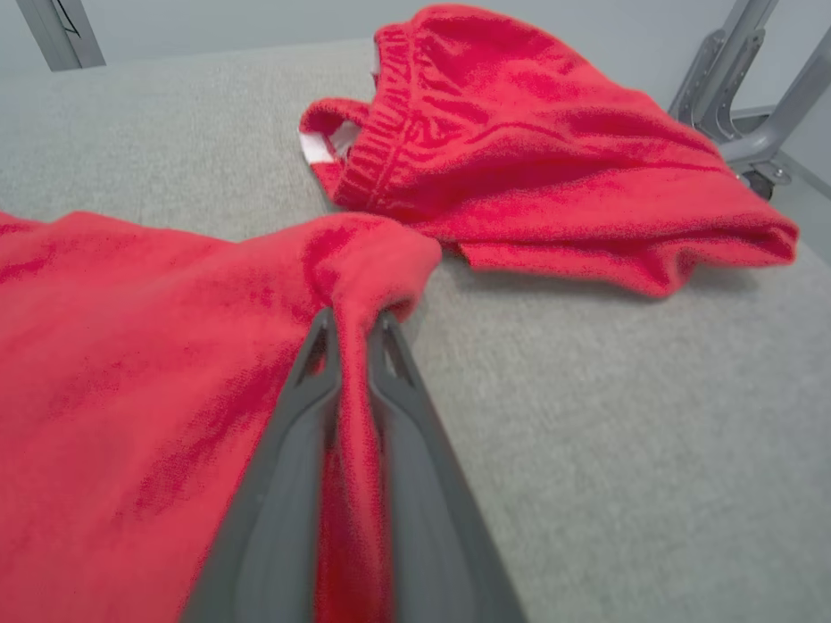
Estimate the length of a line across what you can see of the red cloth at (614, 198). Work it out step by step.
Physical size: about 15.5 cm
Opposite edges: (377, 88), (756, 265)
Apparent size = sqrt((756 - 377)^2 + (265 - 88)^2) = 418 px
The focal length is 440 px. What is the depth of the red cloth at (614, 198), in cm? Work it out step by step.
Distance from the camera = focal length * physical size / apparent size = 440 * 15.5 / 418 = 16.3 cm
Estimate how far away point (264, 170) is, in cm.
21.1
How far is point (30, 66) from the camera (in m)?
0.547
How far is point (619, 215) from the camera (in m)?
0.156
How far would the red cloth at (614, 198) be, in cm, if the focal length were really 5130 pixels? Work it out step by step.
Distance from the camera = focal length * physical size / apparent size = 5130 * 15.5 / 418 = 190.2 cm
